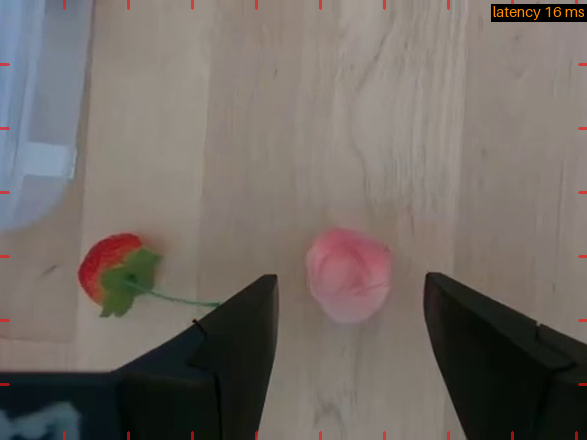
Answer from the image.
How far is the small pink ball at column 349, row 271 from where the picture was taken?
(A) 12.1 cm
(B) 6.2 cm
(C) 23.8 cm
A
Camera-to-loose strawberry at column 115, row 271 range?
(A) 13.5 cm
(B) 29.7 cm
A
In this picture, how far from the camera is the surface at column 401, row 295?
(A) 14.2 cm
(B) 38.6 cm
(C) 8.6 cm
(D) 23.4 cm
A
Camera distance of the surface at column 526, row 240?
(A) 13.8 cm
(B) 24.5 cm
A
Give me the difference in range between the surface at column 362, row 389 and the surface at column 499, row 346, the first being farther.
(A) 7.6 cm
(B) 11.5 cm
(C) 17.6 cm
A
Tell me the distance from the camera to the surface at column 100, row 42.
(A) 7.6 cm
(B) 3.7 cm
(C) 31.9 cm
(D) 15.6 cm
D
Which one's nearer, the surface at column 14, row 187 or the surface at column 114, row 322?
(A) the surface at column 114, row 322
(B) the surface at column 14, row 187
B
